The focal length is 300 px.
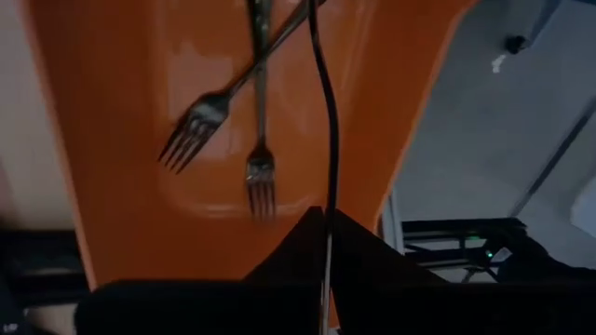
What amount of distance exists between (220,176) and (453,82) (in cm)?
131.2

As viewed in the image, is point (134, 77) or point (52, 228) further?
point (52, 228)

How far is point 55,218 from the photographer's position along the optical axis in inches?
9.82

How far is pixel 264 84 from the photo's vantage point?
23.5 centimetres

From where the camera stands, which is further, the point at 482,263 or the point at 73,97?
the point at 482,263

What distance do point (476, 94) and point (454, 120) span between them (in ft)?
0.462

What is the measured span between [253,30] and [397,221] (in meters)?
0.214

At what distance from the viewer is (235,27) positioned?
209mm

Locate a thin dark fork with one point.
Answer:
[333,140]

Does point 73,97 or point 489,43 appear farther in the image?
point 489,43

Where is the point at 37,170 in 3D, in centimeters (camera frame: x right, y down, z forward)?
(-19.9, 0.0, 22.6)

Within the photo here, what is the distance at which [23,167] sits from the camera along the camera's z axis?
0.728 feet

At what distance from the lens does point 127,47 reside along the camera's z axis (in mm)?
170

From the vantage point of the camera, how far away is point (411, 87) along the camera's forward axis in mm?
198

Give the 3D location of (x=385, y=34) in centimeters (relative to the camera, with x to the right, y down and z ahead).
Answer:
(6.2, -9.9, 21.9)

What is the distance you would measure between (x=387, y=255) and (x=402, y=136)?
0.154 metres

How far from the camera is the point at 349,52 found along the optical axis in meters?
0.240

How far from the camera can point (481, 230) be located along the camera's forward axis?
16.56 inches
